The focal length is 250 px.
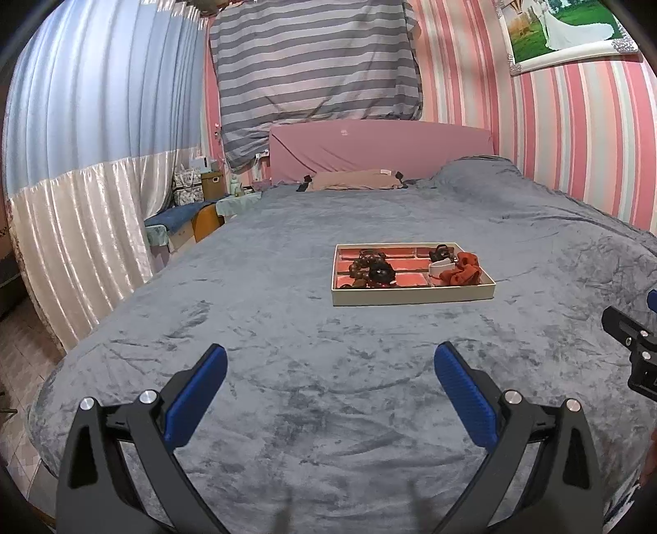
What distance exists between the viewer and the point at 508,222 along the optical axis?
848 mm

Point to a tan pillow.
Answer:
[353, 180]

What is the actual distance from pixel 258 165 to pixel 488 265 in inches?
83.91

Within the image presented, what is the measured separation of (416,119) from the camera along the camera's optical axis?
1.853 metres

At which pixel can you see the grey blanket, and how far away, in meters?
(288, 329), 0.417 meters

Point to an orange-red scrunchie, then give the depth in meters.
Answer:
(466,271), 0.429 meters

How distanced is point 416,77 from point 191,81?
2.067m

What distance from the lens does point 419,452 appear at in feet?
0.661

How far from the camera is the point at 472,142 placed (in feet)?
5.830

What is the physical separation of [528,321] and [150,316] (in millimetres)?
775

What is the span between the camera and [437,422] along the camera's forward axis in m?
0.232

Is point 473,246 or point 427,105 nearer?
point 473,246

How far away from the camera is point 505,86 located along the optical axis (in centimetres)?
130.7

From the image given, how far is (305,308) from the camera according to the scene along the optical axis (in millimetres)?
469

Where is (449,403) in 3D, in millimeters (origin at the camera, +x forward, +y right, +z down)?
(253, 147, 163)

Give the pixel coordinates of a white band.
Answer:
(440,269)

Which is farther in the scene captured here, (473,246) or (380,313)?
(473,246)

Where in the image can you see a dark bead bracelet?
[368,267]

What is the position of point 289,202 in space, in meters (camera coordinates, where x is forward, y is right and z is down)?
(1.382, -0.222, -0.379)

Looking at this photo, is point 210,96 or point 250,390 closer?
point 250,390

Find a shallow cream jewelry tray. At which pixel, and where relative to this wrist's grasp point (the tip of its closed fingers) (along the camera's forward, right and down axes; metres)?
[411,297], offset (0.320, 0.152, 0.016)

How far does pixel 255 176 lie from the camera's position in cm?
219.4

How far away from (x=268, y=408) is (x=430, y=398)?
0.200 meters
